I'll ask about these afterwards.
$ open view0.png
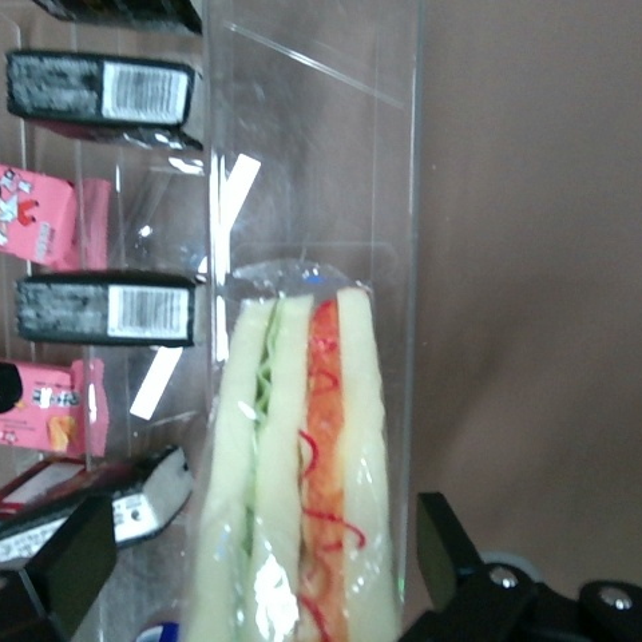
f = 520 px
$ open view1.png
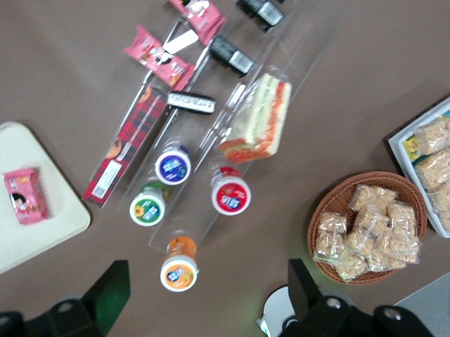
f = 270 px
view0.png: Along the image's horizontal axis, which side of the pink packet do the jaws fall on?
right
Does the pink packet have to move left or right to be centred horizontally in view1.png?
right
